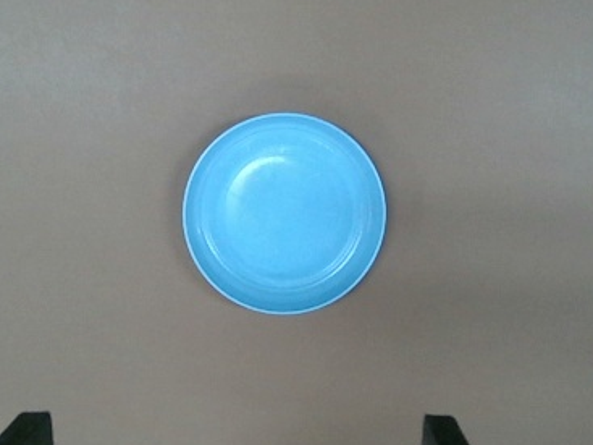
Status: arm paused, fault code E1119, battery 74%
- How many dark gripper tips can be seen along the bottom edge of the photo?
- Two
- Find the distance between the spot at (514, 220) and the camera. [centimeters] Round it.
- 66 centimetres.
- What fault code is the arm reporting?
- The arm is reporting fault code E1119.
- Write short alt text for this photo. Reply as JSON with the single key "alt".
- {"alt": "A round blue plate on a plain grey-brown surface, seen from above"}
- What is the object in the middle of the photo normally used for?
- Serving or holding food
